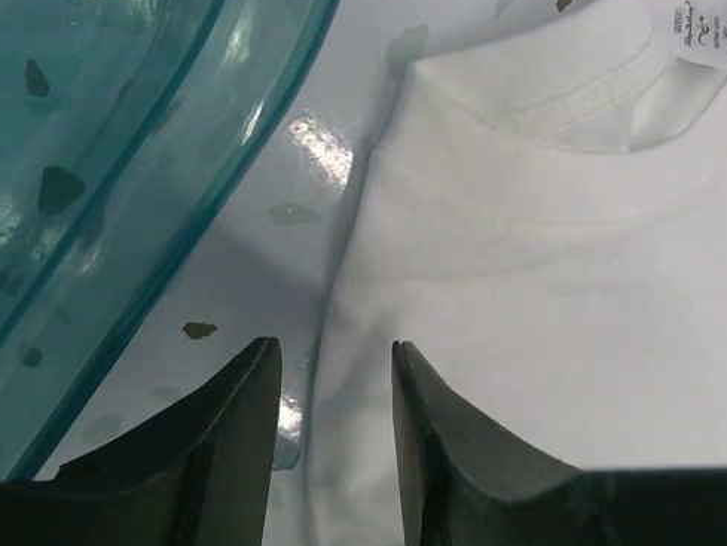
> checking depth order, point (506, 442) or point (562, 153) nearer the camera?
point (506, 442)
> Depth-wise, point (5, 24) or point (503, 192): which comes first?
point (5, 24)
> is point (21, 240) more distant from the lens than point (607, 435)
(Y/N)
N
